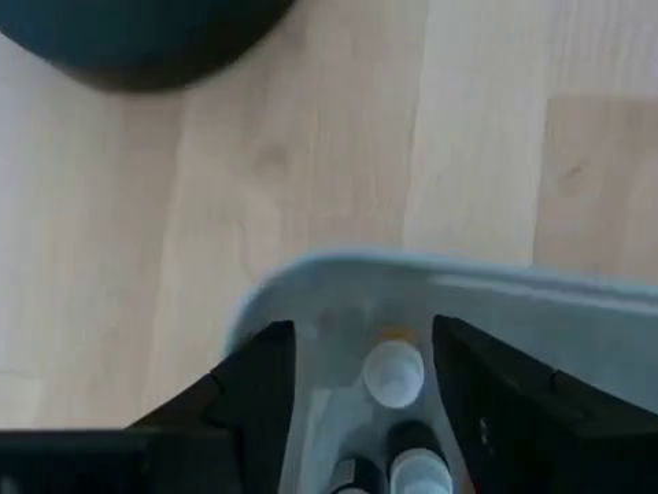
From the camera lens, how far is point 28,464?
0.04 metres

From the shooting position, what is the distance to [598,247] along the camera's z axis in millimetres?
151

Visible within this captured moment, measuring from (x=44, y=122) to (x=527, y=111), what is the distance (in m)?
0.19

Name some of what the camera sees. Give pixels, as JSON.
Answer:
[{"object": "white-capped bottle", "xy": [395, 373]}]

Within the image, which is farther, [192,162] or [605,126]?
[192,162]

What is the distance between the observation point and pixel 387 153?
16.4 cm

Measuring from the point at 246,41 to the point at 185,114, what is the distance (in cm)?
3.7

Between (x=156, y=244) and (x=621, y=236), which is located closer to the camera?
(x=621, y=236)

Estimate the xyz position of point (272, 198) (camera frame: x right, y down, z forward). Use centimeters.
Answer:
(-2.2, -1.8, 16.9)

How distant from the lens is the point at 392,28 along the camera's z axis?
167 millimetres

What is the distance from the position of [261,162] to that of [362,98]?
0.148 feet

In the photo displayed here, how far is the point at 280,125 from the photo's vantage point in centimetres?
17.1

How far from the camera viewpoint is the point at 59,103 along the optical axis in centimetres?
18.6

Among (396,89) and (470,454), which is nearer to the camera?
(470,454)

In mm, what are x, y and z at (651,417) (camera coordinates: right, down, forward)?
(43, 23, 59)

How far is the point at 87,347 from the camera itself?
0.577ft

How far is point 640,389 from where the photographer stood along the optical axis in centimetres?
14.3

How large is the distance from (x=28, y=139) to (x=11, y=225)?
38 millimetres
